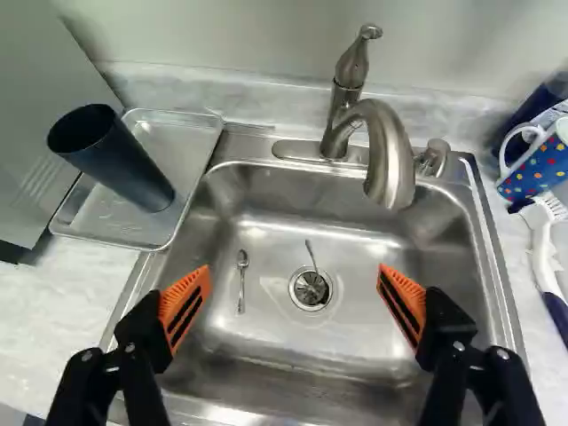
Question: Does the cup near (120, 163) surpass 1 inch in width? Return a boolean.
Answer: true

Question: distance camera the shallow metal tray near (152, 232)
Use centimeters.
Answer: 38.1 centimeters

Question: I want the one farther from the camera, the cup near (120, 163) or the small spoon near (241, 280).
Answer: the small spoon

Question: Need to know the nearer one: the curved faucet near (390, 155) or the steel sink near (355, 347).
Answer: the curved faucet

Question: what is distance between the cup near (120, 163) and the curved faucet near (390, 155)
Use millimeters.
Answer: 342 millimeters

